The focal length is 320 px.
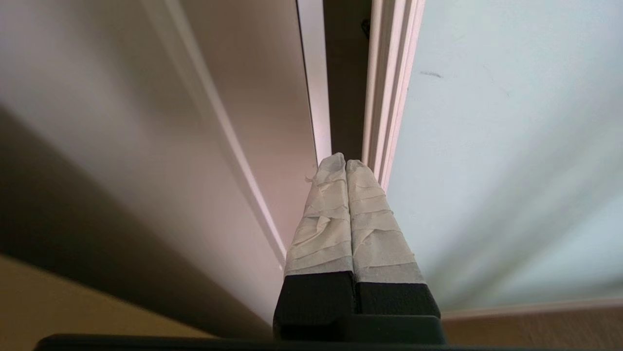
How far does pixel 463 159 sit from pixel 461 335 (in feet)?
2.71

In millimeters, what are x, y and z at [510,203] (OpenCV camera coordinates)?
(249, 29, 398)

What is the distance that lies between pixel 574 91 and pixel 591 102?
0.081 feet

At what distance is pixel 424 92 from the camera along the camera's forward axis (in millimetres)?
247

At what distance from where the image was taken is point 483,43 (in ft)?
0.70

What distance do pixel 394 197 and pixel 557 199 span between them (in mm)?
211

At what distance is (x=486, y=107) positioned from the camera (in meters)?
0.26

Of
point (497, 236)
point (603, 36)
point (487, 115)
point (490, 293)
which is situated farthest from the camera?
point (490, 293)

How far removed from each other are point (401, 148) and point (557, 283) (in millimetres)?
698

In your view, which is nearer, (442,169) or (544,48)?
(544,48)

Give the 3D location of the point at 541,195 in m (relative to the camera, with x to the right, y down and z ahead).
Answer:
(0.280, 0.019, 0.386)

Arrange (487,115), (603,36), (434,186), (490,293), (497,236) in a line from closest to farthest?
(603,36) < (487,115) < (434,186) < (497,236) < (490,293)

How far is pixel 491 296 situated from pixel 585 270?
21.2 centimetres

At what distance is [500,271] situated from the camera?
62.7 centimetres

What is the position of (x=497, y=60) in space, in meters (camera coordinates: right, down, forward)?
(0.132, -0.086, 0.225)

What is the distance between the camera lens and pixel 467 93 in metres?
0.25

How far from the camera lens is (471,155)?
31.4cm

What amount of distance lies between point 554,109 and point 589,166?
0.13 metres

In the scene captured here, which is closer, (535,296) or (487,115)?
(487,115)

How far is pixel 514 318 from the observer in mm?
942

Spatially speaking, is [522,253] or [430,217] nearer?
[430,217]

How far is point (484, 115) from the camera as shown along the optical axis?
270 millimetres

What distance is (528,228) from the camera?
0.46 m
